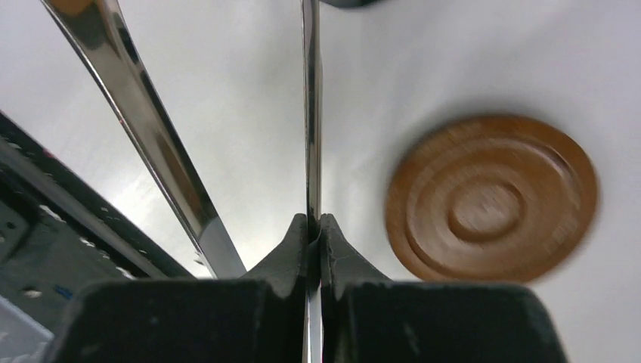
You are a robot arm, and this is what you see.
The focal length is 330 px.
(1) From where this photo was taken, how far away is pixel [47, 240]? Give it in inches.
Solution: 9.6
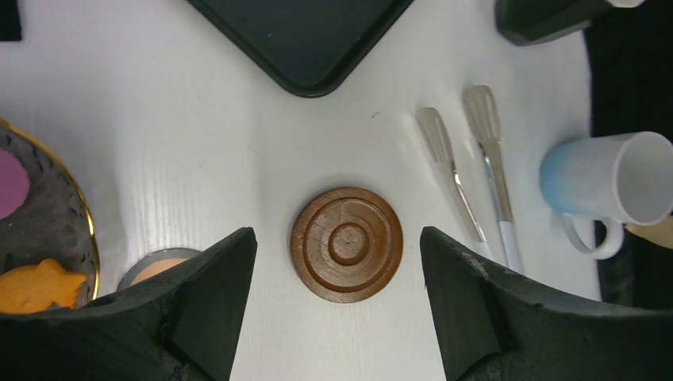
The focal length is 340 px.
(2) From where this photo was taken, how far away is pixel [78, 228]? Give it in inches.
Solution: 10.1
